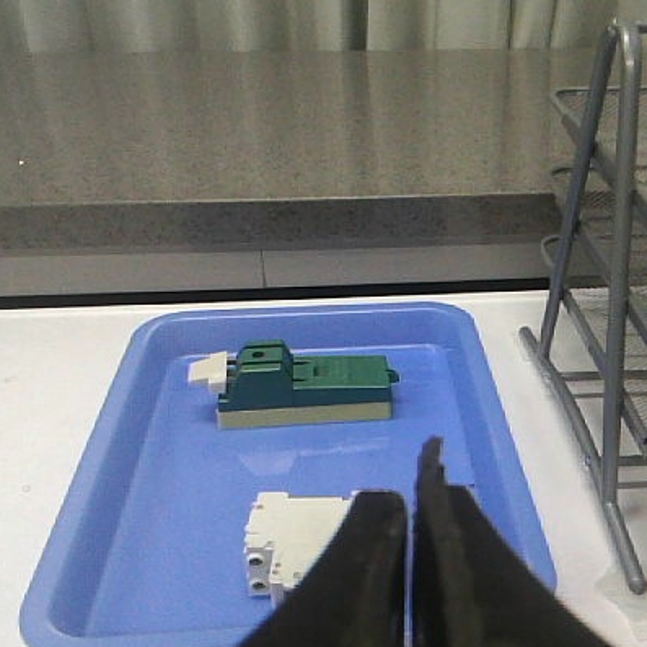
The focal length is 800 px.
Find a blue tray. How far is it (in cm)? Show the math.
Location: (139, 577)
Endpoints: (61, 508), (505, 422)
Size in pixels = √((505 − 61)² + (508 − 422)²) = 452 px
Actual size ≈ 26.7 cm
Depth = focal length × actual size ÷ size in pixels = 800 × 26.7 ÷ 452 = 47.3 cm
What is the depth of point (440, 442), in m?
0.52
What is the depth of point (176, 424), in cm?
55.5
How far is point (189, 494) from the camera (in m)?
0.49
